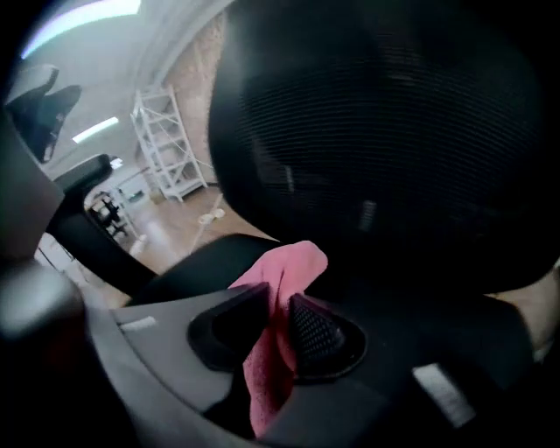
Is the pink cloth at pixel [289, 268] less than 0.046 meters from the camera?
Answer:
no
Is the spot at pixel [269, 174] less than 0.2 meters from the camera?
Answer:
yes
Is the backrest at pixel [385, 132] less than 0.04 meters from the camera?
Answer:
no
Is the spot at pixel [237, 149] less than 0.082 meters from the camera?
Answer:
no
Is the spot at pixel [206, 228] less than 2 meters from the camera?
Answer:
yes
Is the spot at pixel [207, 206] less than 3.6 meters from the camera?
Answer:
yes
